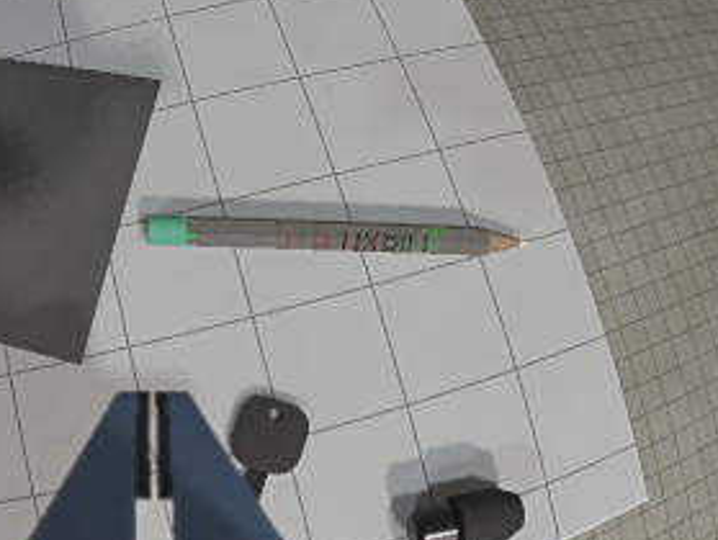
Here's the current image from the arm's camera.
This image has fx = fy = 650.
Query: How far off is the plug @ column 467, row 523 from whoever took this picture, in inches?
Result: 7.1 inches.
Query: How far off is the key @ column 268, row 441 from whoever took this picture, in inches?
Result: 7.5 inches.
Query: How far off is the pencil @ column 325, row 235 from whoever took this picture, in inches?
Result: 8.1 inches.
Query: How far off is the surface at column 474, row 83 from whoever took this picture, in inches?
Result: 9.6 inches.
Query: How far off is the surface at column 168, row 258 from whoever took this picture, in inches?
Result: 8.0 inches.
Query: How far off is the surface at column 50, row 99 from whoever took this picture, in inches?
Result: 8.2 inches.
